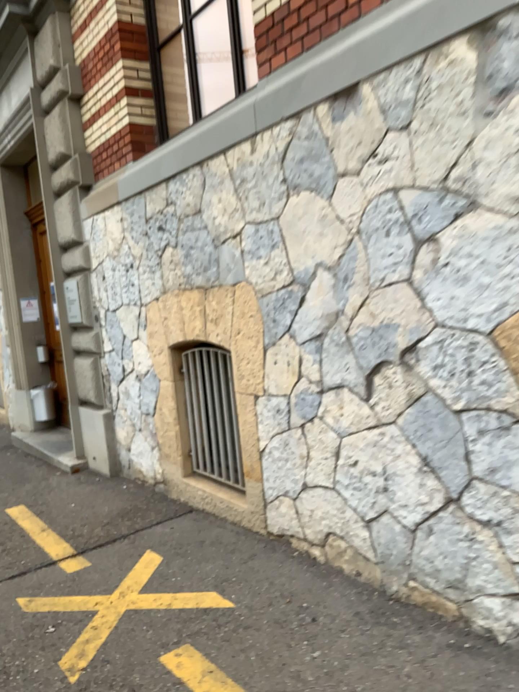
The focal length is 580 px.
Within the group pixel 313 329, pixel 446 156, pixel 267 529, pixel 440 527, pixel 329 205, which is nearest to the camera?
pixel 446 156

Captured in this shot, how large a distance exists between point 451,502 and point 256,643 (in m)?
0.99

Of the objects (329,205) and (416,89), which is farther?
(329,205)

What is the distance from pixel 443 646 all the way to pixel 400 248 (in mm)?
1560

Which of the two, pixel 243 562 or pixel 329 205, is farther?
pixel 243 562

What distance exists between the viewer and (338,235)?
2.64 m

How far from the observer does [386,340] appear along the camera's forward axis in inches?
98.6

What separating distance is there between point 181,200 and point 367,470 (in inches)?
85.1

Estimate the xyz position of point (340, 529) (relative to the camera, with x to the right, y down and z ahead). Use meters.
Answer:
(0.41, 0.96, 2.91)

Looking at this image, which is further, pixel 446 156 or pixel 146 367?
pixel 146 367

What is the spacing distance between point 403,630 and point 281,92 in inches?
98.4

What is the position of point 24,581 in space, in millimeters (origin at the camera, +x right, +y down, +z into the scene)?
(-1332, 1382, 3305)

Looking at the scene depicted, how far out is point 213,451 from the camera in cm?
409

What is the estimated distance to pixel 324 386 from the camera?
288cm

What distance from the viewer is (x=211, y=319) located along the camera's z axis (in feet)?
12.2

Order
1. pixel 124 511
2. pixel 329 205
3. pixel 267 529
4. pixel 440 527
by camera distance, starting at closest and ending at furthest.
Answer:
1. pixel 440 527
2. pixel 329 205
3. pixel 267 529
4. pixel 124 511

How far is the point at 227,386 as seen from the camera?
150 inches

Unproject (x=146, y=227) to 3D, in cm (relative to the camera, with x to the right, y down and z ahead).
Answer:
(-84, -83, 433)

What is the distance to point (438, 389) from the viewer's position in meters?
2.31

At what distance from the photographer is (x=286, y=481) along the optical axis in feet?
10.7

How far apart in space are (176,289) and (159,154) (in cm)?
92

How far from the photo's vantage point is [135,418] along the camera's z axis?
191 inches

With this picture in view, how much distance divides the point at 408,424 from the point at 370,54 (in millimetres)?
1539
